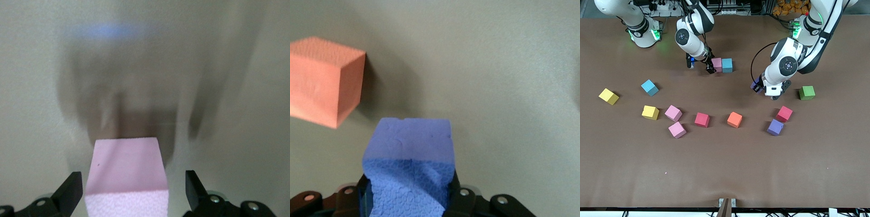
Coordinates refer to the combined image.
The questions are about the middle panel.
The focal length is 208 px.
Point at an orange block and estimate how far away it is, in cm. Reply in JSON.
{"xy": [316, 82], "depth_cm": 17.7}
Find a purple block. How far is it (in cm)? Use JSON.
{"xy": [408, 174], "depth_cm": 12.3}
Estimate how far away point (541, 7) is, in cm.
18.5
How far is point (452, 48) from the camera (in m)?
0.209
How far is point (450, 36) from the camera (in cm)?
20.4
